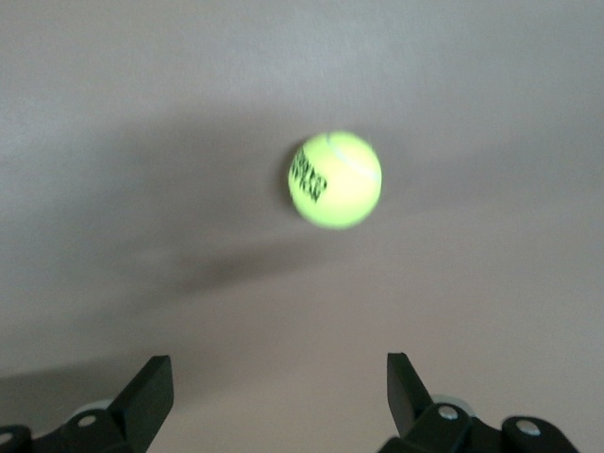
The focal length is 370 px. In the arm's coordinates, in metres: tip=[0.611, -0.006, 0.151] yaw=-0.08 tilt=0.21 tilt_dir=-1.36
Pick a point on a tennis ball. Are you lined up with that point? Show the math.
Tennis ball: pixel (334, 178)
Going straight down, the gripper lands at: (278, 241)
Gap right in the image ≈ 0.039 m
Gap up in the image ≈ 0.062 m
Image right, in the arm's axes = (cos(yaw), sin(yaw)) = (cos(-0.08), sin(-0.08)) = (0.997, -0.080)
Image up, in the arm's axes = (-sin(yaw), cos(yaw)) = (0.080, 0.997)
Move = gap right · image right + gap up · image up = 0.039 · (0.997, -0.080) + 0.062 · (0.080, 0.997) = (0.044, 0.059) m
New position = tip + move = (0.611, -0.006) + (0.044, 0.059) = (0.655, 0.053) m
Distance to move = √(0.044² + 0.059²) = 0.074 m
Lined up (within 0.02 m)? 0.074 ≥ 0.02, so no
